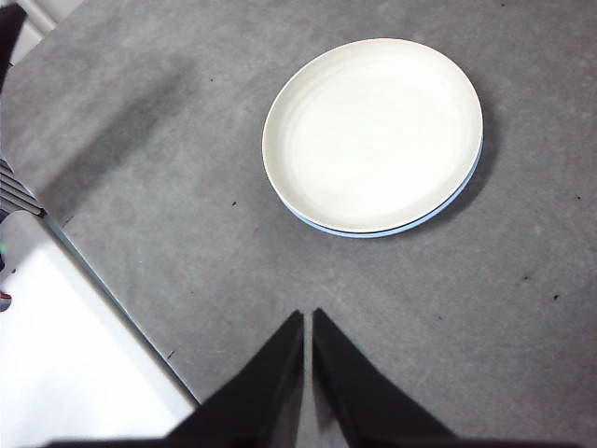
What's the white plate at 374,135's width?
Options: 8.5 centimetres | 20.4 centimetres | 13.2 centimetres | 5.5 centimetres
20.4 centimetres
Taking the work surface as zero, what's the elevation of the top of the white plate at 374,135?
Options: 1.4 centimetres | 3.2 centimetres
3.2 centimetres
